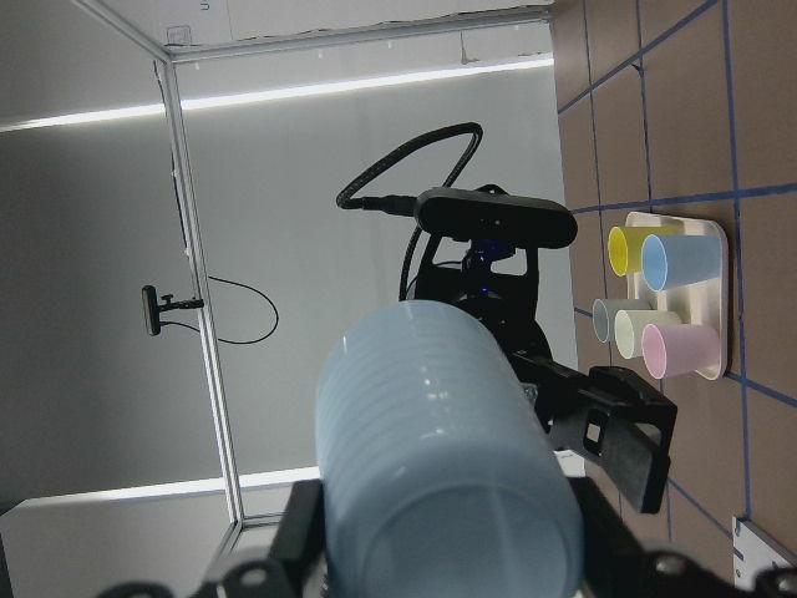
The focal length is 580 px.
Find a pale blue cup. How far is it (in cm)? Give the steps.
Position in the image: (676, 261)
Opposite edges: (643, 262), (721, 262)
Size in the image = 721 - 643 = 78 px
True size ≈ 9.8 cm
Depth = focal length · true size / size in the image = 580 · 9.8 / 78 = 72.9 cm
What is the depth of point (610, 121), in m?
1.08
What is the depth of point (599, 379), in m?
0.27
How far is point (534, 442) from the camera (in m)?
0.13
